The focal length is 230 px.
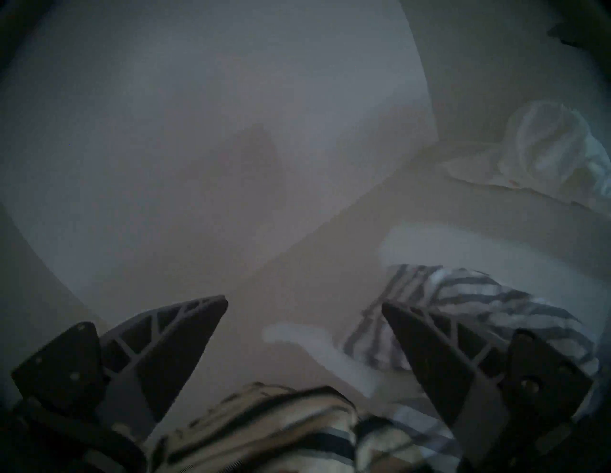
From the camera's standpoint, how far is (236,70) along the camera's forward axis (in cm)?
37.9

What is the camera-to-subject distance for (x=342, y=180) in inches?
21.54

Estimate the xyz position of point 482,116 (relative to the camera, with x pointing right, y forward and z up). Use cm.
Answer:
(44.5, 49.9, 29.4)

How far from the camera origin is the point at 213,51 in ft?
1.153

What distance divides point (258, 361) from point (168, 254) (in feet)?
0.858

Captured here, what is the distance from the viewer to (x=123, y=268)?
0.395 m

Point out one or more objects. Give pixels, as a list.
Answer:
- cream striped cloth (264, 425)

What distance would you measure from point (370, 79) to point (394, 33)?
15.0cm

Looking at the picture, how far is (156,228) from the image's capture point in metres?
0.403

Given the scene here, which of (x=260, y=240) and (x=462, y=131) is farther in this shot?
(x=462, y=131)

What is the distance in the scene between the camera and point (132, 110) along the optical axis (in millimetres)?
329

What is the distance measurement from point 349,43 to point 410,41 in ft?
0.652

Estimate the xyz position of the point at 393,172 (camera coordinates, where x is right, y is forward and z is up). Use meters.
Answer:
(0.242, 0.609, 0.169)

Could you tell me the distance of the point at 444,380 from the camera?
6.5 centimetres

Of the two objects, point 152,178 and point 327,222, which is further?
point 327,222

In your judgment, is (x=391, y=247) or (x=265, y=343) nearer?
(x=265, y=343)

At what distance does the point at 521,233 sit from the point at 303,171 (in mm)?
403

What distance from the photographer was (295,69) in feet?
1.380
